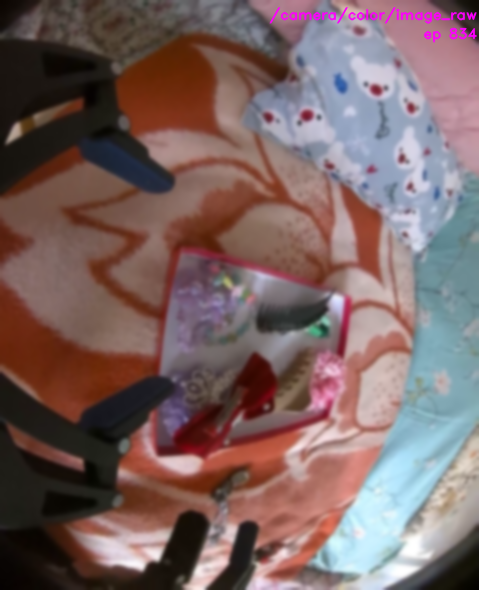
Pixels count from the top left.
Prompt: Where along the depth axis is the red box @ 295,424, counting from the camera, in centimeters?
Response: 28.6 cm

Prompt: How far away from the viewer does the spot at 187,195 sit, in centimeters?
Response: 21.5 cm

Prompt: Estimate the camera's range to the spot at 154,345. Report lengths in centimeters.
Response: 20.3 cm

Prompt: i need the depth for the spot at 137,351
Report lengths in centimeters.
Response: 19.3 cm

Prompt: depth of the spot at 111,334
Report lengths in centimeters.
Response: 16.9 cm

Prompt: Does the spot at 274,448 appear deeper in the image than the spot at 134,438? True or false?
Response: True

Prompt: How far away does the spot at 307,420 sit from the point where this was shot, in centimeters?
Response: 30.0 cm

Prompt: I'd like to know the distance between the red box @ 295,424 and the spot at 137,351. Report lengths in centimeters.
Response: 25.2 cm

